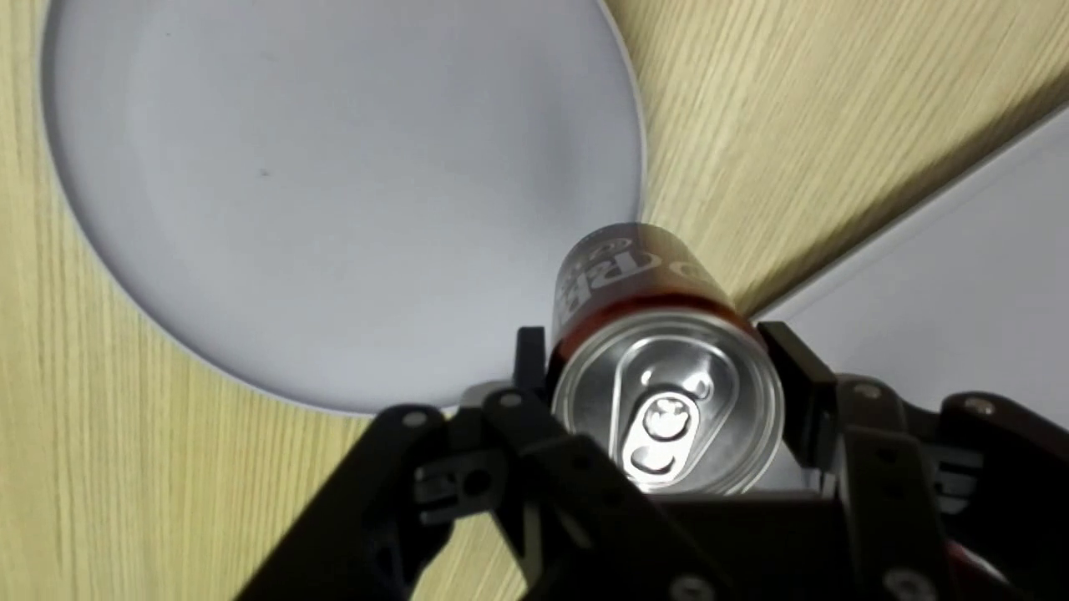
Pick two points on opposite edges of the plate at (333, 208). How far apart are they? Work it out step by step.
Actual size ≈ 26.3 cm
Edge pixels: (71, 206), (640, 206)
Apparent size = 640 - 71 = 569 px
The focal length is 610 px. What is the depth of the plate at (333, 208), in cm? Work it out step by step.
Depth = focal length * actual size / apparent size = 610 * 26.3 / 569 = 28.2 cm
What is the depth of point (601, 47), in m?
0.252
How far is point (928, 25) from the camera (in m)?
0.257
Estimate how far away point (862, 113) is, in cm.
27.4
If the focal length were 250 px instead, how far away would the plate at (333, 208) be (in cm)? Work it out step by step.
Depth = focal length * actual size / apparent size = 250 * 26.3 / 569 = 11.6 cm
